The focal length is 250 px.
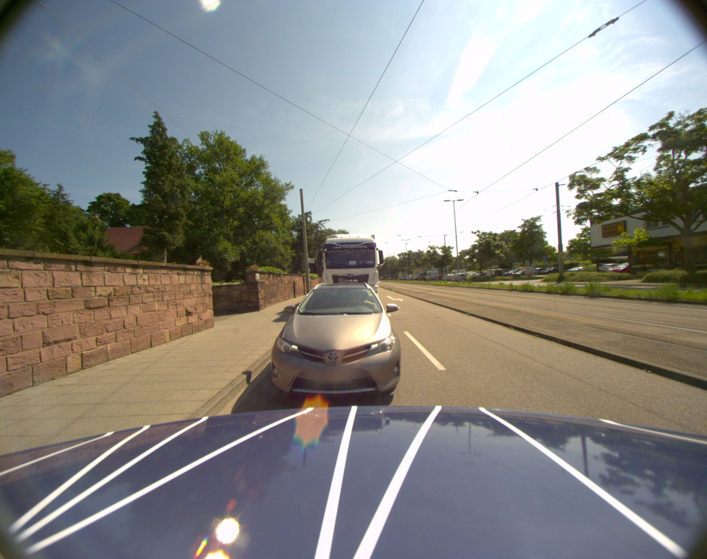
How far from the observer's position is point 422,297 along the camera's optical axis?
58.6 ft

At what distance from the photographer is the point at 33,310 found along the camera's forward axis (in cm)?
363

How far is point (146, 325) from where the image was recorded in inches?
218

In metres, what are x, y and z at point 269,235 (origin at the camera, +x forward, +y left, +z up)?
(31.51, 10.89, 5.86)

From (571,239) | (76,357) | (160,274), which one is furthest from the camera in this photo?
(571,239)

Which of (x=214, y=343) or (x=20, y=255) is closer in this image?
(x=214, y=343)

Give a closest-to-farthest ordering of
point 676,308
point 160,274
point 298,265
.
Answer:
point 160,274
point 676,308
point 298,265

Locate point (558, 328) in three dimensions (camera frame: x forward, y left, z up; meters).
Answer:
(6.84, -5.62, -1.28)

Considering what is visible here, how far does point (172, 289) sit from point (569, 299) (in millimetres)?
16672

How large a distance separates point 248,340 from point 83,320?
3164 millimetres

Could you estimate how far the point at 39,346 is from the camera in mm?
3663

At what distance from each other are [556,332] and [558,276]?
1012 inches

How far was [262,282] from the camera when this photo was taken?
13.5 meters

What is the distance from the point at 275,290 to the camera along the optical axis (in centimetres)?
1561

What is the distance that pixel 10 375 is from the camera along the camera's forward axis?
3.34 metres

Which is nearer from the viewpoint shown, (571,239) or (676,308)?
(676,308)

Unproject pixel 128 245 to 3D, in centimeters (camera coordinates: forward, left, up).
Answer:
(3737, 3407, 558)

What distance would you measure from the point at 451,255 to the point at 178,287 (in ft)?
200

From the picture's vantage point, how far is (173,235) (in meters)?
14.0

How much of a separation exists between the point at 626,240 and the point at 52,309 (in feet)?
117

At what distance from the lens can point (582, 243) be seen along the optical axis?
161 ft

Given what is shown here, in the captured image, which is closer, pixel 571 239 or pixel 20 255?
pixel 20 255

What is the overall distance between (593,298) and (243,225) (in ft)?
112
